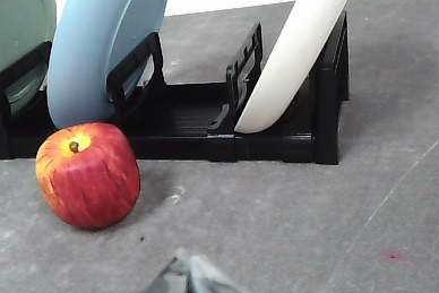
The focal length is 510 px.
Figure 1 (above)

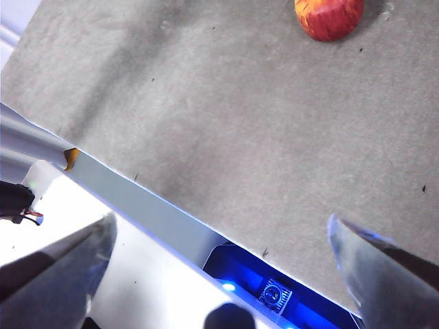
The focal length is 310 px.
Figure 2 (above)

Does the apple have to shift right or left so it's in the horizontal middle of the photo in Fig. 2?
Left.
